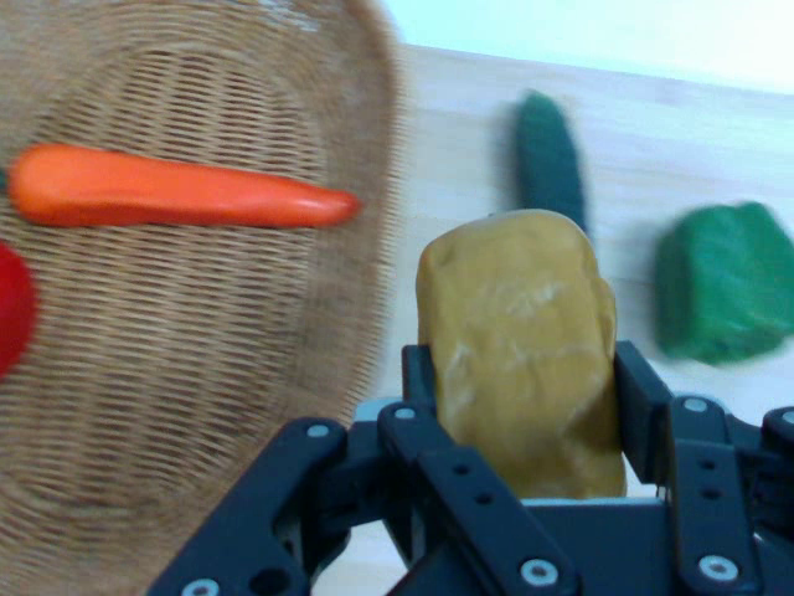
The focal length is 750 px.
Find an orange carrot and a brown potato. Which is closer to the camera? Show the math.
Orange carrot: at (174, 189), depth ≈ 39.4 cm
Brown potato: at (521, 342), depth ≈ 18.0 cm
Comparison: 18.0 < 39.4
Closer to the camera: brown potato
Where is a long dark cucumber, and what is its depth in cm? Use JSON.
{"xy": [550, 155], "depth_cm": 41.8}
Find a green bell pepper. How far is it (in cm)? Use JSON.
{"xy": [725, 283], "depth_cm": 37.3}
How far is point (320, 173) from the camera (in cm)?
43.0
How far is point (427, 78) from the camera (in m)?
0.465
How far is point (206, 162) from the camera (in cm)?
42.8
